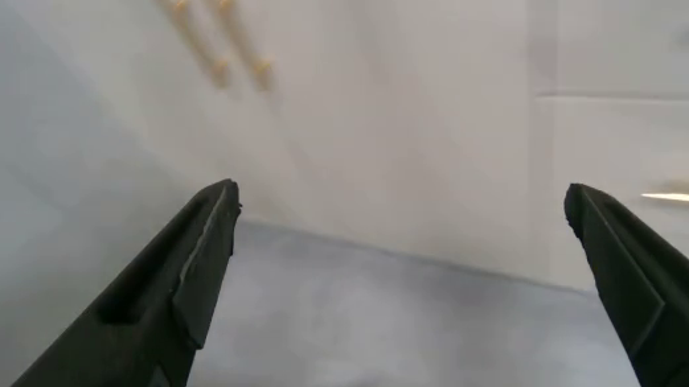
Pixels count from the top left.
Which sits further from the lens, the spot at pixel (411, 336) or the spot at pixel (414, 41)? The spot at pixel (411, 336).
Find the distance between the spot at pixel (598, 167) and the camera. 50.2 cm.
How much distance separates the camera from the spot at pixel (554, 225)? 62.0 cm.
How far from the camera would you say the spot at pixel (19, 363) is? 84.9 cm.
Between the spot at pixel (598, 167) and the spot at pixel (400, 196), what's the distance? 31.7 cm.
